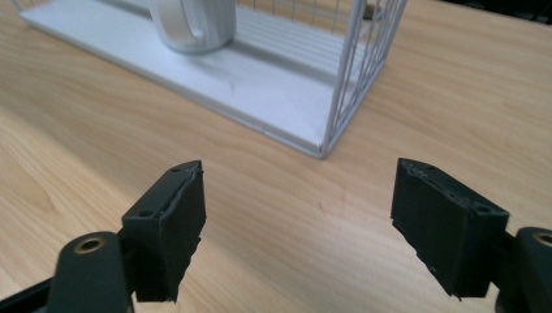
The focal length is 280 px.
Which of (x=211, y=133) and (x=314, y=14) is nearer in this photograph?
(x=211, y=133)

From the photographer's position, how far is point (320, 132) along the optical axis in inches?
8.66

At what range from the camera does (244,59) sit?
10.89 inches

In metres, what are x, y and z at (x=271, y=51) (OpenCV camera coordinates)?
(-0.004, -0.106, 0.286)

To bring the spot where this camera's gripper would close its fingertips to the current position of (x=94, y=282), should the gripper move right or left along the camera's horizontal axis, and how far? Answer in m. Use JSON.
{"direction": "left", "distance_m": 0.043}

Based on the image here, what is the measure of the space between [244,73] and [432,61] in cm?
20.7

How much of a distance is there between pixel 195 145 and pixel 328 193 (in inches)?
4.43

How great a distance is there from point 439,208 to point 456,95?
0.25m

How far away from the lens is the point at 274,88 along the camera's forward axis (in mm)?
251

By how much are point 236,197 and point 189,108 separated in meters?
0.10

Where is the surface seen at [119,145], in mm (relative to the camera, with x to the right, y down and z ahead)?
(-128, -9, 230)

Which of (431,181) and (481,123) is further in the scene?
(481,123)

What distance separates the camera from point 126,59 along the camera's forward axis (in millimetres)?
276

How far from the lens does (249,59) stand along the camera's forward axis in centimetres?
27.7

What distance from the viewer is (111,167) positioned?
0.22 meters

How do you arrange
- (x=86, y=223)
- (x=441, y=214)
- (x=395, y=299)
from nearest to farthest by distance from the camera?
(x=441, y=214) → (x=395, y=299) → (x=86, y=223)

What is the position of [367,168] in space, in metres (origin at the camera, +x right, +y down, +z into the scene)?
(0.072, 0.010, 0.220)

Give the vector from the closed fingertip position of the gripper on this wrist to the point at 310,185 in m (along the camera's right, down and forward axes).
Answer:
(0.017, 0.015, 0.097)

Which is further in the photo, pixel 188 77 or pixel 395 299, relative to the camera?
pixel 188 77

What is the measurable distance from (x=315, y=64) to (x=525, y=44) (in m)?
0.26

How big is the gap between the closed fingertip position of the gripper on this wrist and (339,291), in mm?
95

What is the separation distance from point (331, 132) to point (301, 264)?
9.6cm

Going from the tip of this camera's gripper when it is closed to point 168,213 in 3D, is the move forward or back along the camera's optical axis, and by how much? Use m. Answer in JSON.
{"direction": "back", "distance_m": 0.044}

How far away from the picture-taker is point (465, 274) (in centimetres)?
7.0

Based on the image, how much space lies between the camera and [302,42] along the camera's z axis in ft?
0.97

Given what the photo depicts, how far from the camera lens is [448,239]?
0.240 feet

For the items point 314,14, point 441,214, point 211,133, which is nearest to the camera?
point 441,214
